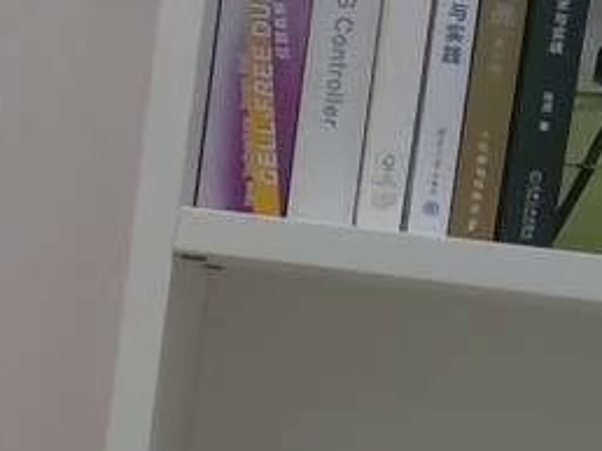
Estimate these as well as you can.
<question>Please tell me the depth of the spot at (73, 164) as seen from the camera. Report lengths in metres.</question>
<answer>0.626 metres.</answer>
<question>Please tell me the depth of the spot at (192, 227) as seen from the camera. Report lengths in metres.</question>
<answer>0.377 metres.</answer>
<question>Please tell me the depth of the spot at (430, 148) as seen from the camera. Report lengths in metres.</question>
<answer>0.434 metres.</answer>
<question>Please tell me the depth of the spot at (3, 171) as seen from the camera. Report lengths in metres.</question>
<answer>0.624 metres.</answer>
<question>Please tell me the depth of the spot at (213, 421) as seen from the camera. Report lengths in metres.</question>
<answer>0.601 metres.</answer>
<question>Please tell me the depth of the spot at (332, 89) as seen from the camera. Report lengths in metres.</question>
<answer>0.441 metres.</answer>
